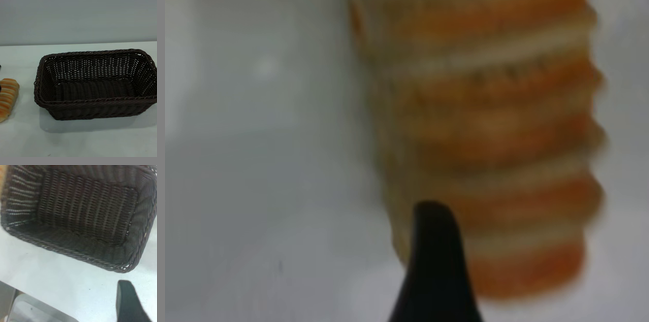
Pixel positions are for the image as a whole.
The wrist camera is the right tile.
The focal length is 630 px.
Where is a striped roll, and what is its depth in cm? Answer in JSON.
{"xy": [483, 65], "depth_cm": 15.4}
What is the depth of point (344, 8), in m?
0.187
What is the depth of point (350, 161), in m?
0.196
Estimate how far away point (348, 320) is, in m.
0.206
